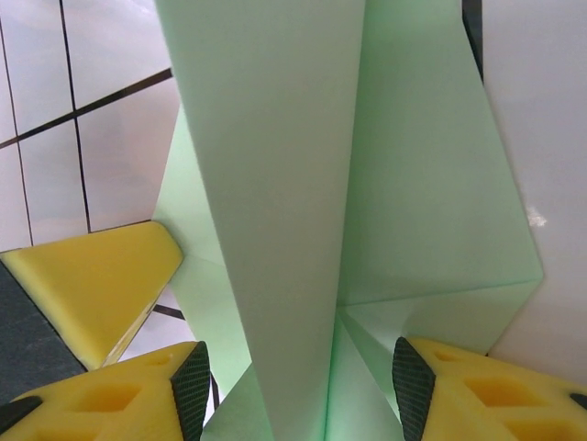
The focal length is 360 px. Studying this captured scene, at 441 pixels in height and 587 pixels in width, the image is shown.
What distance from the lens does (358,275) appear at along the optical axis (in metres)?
0.102

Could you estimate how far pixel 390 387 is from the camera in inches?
3.90

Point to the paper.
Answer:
(275,184)

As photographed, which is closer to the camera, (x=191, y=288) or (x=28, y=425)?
(x=28, y=425)

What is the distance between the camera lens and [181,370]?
7.5 cm

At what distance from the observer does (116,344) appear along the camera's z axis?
3.59 inches

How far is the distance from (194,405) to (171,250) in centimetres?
4.8

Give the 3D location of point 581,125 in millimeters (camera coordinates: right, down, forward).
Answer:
(55, -19, 68)

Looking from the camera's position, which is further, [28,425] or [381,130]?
[381,130]

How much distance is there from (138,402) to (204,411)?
0.033 meters

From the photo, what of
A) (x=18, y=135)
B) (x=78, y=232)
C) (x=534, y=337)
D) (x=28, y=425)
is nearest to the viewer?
(x=28, y=425)

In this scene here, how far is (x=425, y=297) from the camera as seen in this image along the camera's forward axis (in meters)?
0.091

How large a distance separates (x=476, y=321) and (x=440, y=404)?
0.087 ft

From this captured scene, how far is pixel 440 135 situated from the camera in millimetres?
84

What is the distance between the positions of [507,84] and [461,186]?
2.2 cm

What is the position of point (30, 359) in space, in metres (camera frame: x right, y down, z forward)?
(-0.062, 0.032, 0.085)

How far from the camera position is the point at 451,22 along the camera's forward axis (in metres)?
0.079

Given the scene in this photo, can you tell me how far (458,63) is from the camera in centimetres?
8.0
